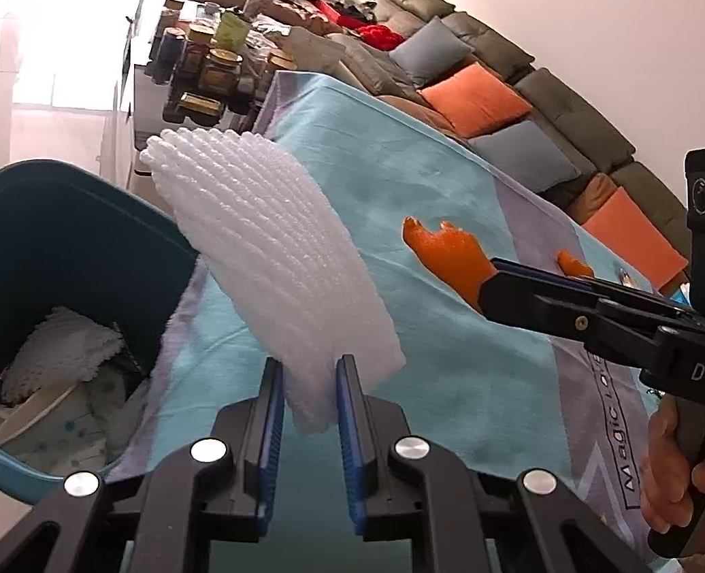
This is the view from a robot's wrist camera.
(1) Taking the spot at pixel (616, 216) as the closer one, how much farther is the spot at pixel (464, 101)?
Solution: Around 16.7in
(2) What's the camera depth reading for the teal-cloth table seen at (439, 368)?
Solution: Around 8.2in
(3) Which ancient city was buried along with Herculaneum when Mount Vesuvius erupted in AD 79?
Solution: The city of Pompeii was buried in that eruption.
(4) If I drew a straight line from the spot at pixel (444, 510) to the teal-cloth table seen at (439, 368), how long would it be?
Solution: Around 5.8in
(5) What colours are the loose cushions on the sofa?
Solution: The cushions are orange and bluish grey.
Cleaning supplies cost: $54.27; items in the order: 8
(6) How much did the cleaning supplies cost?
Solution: $54.27
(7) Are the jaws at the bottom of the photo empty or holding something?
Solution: Holding something
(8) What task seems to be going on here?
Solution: Someone seems to be clearing the table by putting white foam netting and orange scraps into a bin.
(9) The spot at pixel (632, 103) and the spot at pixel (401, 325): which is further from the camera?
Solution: The spot at pixel (632, 103)
